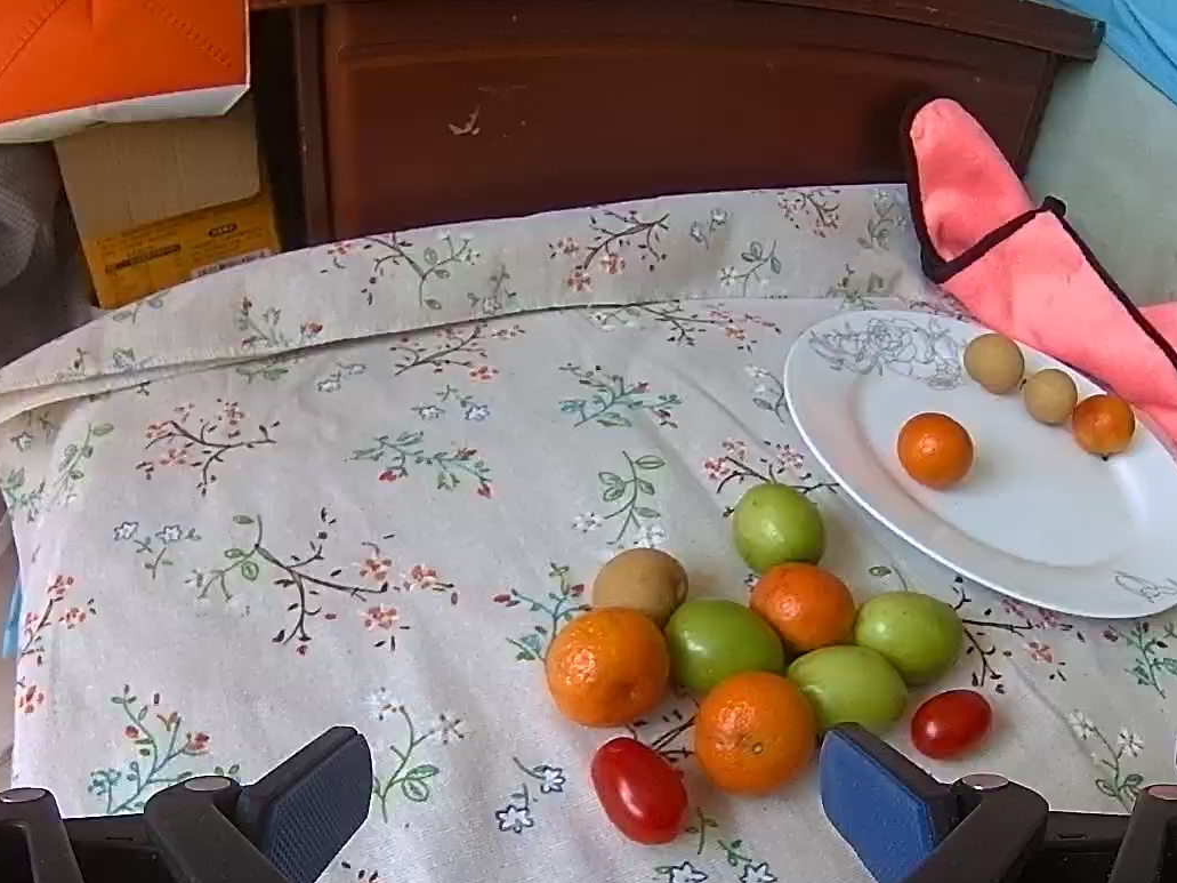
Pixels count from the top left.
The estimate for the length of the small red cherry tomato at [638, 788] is 0.030 meters.
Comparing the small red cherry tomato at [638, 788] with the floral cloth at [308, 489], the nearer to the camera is the small red cherry tomato.
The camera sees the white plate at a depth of 0.311 meters.
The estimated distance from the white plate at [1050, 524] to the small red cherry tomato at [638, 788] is 0.213 meters.
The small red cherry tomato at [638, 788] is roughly 0.021 meters across.
